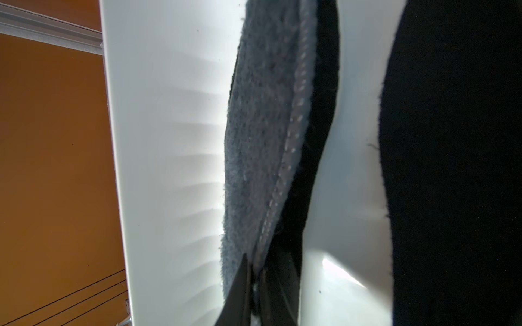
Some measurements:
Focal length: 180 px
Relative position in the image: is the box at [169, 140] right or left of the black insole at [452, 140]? left
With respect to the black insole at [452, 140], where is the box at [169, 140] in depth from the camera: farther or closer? farther
